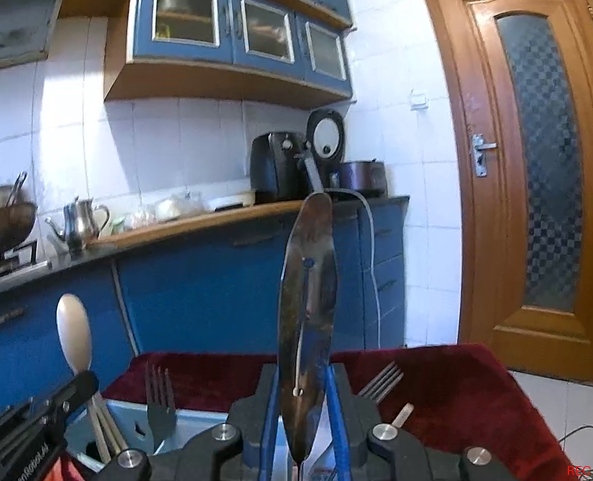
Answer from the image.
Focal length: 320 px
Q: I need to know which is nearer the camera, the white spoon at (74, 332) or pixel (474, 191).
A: the white spoon at (74, 332)
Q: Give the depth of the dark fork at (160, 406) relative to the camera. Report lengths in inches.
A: approximately 6.8 inches
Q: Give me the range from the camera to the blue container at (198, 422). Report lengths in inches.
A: approximately 6.7 inches
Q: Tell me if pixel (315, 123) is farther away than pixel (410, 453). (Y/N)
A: Y
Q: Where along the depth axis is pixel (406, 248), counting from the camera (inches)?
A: approximately 56.6 inches
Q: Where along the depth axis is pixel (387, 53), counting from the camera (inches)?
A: approximately 51.0 inches
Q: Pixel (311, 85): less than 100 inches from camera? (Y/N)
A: Y
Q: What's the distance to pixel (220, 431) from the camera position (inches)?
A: approximately 2.8 inches
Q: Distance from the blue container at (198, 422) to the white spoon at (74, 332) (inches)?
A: approximately 4.1 inches
